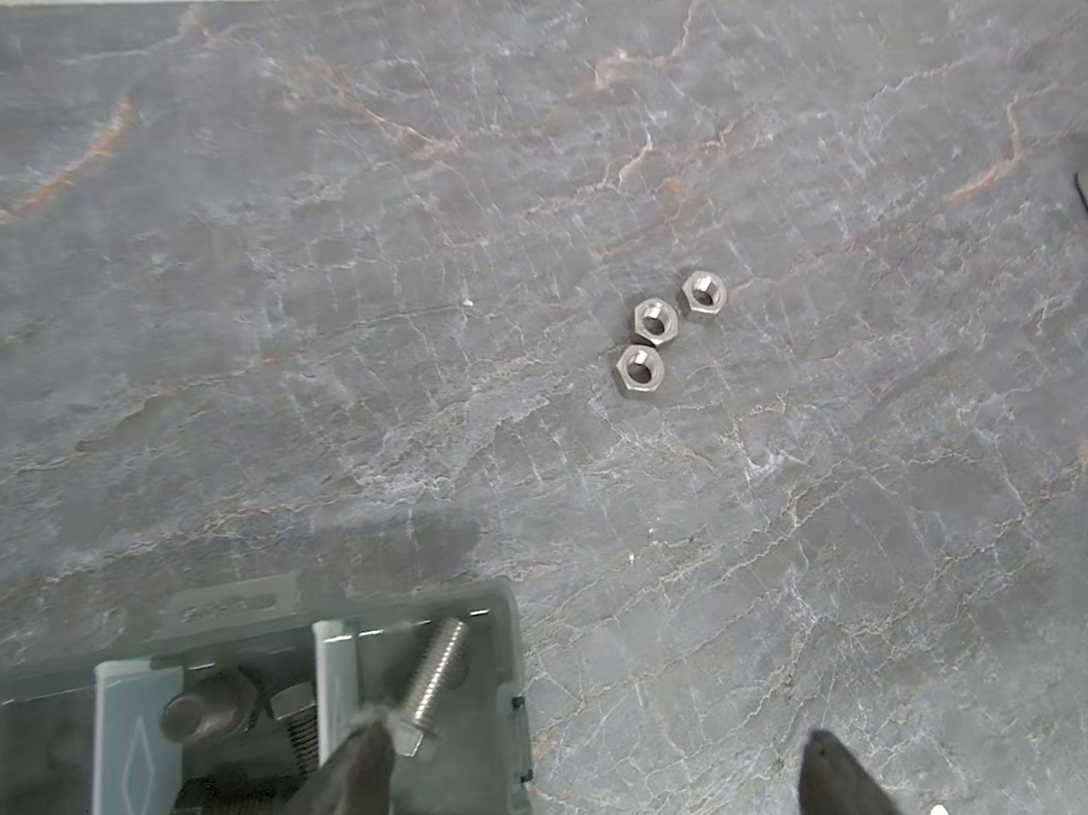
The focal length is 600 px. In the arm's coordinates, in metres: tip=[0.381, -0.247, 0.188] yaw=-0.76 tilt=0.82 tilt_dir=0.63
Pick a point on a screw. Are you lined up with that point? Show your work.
Screw: at (442, 668)
Spot straight below the gripper: (520, 691)
Error right in the picture ≈ -0.029 m
Error up in the picture ≈ 0.006 m
Picture right, in the arm's axes = (cos(yaw), sin(yaw)) = (cos(-0.76), sin(-0.76)) = (0.725, -0.689)
Picture up, in the arm's axes = (-sin(yaw), cos(yaw)) = (0.689, 0.725)
Move = error right × picture right + error up × picture up = -0.029 × (0.725, -0.689) + 0.006 × (0.689, 0.725) = (-0.017, 0.024) m
New position = tip + move = (0.381, -0.247) + (-0.017, 0.024) = (0.364, -0.223) m
Distance to move = √((-0.017)² + 0.024²) = 0.029 m
Lined up (within 0.02 m)? 0.029 ≥ 0.02, so no
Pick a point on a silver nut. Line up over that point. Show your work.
Silver nut: at (656, 316)
Spot straight below the gripper: (520, 691)
Error right in the picture ≈ 0.070 m
Error up in the picture ≈ 0.169 m
Picture right, in the arm's axes = (cos(yaw), sin(yaw)) = (cos(-0.76), sin(-0.76)) = (0.725, -0.689)
Picture up, in the arm's axes = (-sin(yaw), cos(yaw)) = (0.689, 0.725)
Move = error right × picture right + error up × picture up = 0.070 × (0.725, -0.689) + 0.169 × (0.689, 0.725) = (0.167, 0.074) m
New position = tip + move = (0.381, -0.247) + (0.167, 0.074) = (0.548, -0.173) m
Distance to move = √(0.167² + 0.074²) = 0.183 m
Lined up before the move (within 0.02 m)? 0.183 ≥ 0.02, so no
